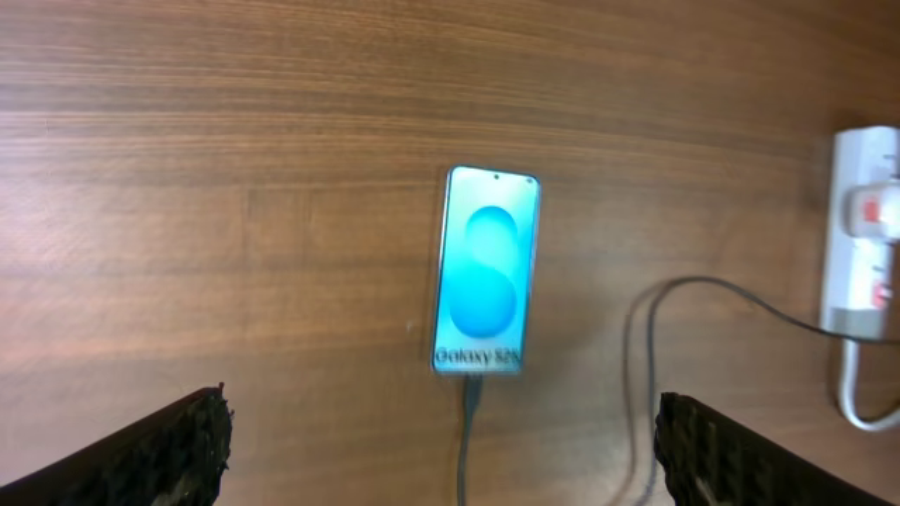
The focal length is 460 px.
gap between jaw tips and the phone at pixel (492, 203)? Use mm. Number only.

241

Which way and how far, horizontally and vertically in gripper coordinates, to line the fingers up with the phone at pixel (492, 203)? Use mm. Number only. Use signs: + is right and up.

(30, -38)

